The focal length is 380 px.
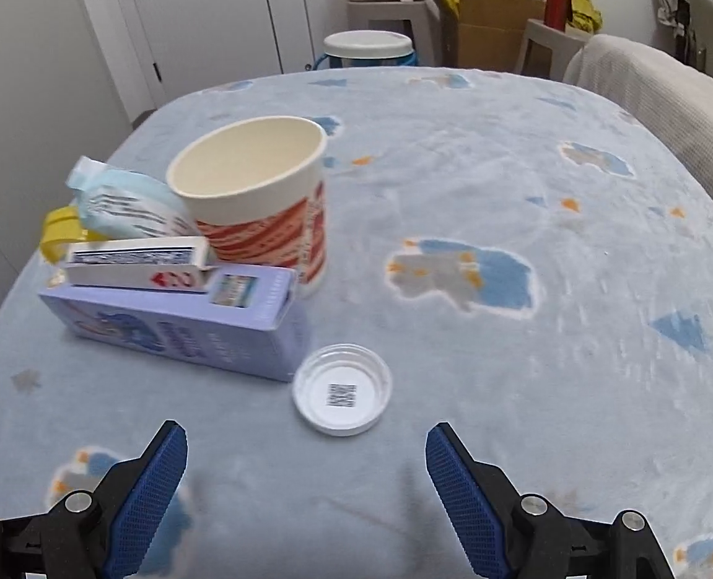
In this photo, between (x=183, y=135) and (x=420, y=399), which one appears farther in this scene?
(x=183, y=135)

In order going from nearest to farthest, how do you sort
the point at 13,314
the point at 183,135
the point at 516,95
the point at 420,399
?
the point at 420,399, the point at 13,314, the point at 183,135, the point at 516,95

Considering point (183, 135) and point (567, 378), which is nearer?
point (567, 378)

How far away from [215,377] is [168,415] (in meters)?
0.030

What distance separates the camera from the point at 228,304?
143 millimetres

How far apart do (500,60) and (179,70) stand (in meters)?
1.435

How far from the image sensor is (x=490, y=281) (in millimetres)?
202

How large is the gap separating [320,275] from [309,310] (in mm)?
21

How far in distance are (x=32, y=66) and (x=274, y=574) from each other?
2.878 ft

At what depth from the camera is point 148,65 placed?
1445mm

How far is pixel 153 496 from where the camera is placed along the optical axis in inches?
2.99

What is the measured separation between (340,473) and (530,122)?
1.240ft

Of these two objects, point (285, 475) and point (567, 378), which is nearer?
point (285, 475)

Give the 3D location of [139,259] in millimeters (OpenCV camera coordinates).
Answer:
(-93, -15, 146)

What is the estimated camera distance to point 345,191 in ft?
0.863

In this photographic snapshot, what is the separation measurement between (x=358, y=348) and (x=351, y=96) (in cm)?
33.8

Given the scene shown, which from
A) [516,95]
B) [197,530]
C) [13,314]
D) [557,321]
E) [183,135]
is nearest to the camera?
[197,530]

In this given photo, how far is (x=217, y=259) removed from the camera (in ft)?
0.533

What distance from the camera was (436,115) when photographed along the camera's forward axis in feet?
1.154

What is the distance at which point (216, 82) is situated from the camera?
1577mm

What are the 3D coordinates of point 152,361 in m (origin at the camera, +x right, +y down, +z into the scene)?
(-0.106, 0.036, 0.176)

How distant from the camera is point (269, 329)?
13.6cm

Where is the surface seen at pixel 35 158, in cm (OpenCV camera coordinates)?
(-59.9, -27.7, 50.7)
